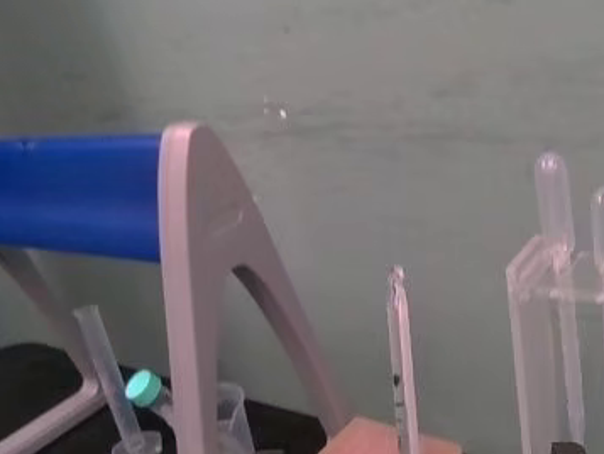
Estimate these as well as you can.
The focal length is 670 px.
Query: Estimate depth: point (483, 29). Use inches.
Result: 24 inches
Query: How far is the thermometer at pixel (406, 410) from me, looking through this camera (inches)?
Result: 7 inches
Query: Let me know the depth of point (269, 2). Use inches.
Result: 30 inches
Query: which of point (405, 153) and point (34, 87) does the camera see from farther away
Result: Point (34, 87)
